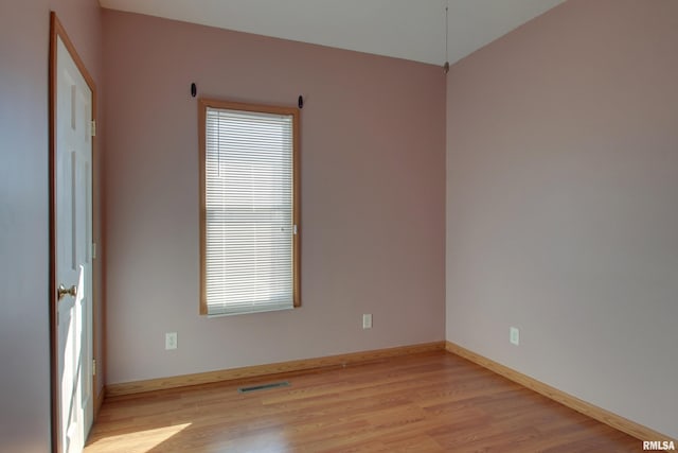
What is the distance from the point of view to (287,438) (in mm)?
2279

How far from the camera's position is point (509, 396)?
2.82 meters

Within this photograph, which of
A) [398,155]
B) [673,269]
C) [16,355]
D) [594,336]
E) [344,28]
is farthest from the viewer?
[398,155]

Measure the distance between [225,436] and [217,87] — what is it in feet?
7.91

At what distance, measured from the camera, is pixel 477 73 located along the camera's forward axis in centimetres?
347

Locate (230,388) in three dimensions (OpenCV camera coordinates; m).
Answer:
(-0.81, 1.20, 2.94)

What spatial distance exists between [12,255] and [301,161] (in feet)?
7.45

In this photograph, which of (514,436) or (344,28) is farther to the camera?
(344,28)

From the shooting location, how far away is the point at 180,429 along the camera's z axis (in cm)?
238

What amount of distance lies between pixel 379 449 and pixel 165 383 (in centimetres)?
169

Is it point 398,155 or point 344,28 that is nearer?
point 344,28

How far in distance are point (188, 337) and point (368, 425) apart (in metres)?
1.49

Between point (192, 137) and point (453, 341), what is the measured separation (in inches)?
115

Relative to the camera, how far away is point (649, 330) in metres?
2.22

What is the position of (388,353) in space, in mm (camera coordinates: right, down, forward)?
(450, 1161, 3617)

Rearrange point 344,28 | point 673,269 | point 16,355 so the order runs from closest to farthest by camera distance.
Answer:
point 16,355, point 673,269, point 344,28

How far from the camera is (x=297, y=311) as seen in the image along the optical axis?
3.29 meters

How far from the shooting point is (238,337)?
10.2 feet

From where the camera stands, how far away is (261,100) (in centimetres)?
315

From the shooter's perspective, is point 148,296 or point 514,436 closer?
point 514,436

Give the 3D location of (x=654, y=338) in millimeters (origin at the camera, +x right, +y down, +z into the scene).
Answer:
(1757, 626, 2207)

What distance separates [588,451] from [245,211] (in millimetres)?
2669

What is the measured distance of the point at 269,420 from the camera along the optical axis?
8.14 ft
